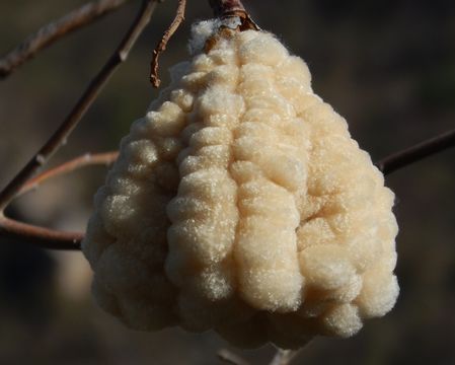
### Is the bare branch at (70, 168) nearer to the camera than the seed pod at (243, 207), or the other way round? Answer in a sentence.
Of the bare branch at (70, 168) and the seed pod at (243, 207), the one nearer the lens is the seed pod.

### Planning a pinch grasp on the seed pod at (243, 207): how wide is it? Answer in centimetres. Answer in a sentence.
The estimated width of the seed pod at (243, 207) is 8.1 centimetres.

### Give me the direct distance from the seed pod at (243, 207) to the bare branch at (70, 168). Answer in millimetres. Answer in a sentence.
Going straight from the seed pod at (243, 207) to the bare branch at (70, 168) covers 181 millimetres.

